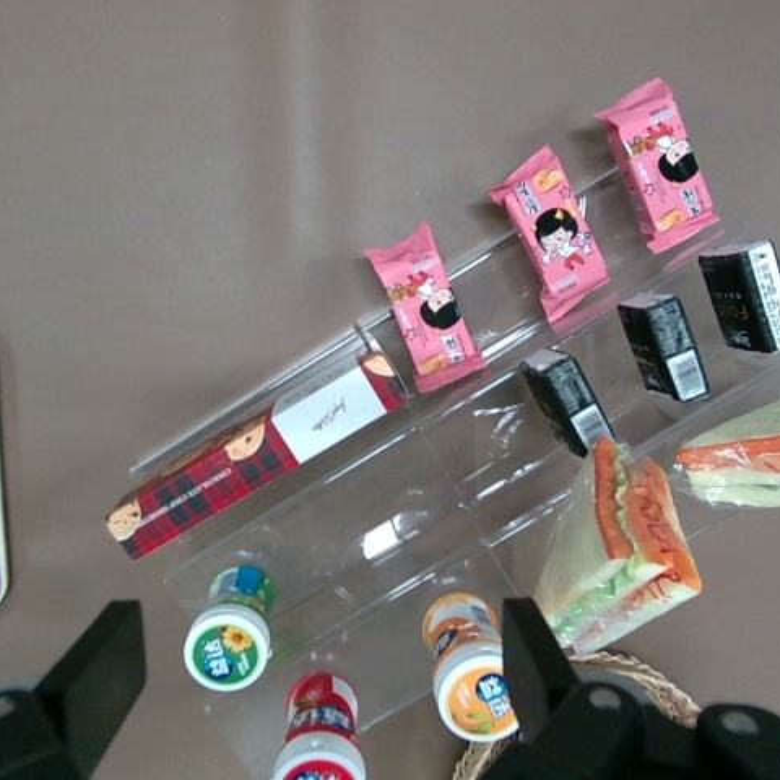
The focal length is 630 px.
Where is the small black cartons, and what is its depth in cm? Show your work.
Position in the image: (671, 345)
Opposite edges: (635, 357), (695, 337)
Size in pixels = √((695 − 635)² + (357 − 337)²) = 63 px
Real size ≈ 4.2 cm
Distance = focal length × real size ÷ size in pixels = 630 × 4.2 ÷ 63 = 42.0 cm
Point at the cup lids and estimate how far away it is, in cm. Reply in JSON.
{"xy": [225, 649], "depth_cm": 40.8}
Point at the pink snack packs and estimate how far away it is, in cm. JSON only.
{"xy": [550, 234], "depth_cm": 47.9}
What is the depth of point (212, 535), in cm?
56.9
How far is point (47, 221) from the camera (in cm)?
52.7
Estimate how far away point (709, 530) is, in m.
0.593
